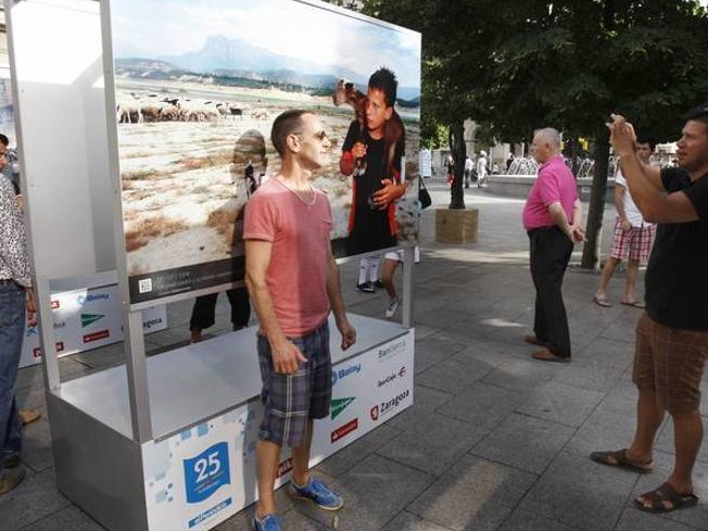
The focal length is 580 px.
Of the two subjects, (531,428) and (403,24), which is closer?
(531,428)

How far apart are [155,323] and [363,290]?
272 centimetres

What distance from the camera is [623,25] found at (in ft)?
24.3

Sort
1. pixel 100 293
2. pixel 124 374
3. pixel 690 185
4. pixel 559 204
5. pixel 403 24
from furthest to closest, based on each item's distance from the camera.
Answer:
pixel 403 24, pixel 100 293, pixel 559 204, pixel 124 374, pixel 690 185

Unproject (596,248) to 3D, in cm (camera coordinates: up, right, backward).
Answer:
(27, 376, -884)

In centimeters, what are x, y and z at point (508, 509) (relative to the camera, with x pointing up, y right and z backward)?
(-125, 79, -294)

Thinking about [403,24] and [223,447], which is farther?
[403,24]

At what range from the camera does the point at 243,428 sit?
295 cm

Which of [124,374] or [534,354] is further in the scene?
[534,354]

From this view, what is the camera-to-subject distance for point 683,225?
2.63 metres

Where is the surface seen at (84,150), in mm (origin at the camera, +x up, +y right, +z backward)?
(583, -1364, -3011)

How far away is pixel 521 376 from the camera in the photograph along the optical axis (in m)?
4.69

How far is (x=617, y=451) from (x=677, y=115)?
4985mm

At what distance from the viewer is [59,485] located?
315 centimetres

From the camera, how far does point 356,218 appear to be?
11.5 ft

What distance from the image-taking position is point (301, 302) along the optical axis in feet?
8.53

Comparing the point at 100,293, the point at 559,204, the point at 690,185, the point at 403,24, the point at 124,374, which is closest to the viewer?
the point at 690,185

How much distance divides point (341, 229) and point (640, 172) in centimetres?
164

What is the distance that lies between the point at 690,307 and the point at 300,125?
6.59 feet

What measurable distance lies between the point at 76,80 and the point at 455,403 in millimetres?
3108

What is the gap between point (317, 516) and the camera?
2942 millimetres

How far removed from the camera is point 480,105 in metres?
8.54

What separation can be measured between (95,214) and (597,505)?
304 centimetres
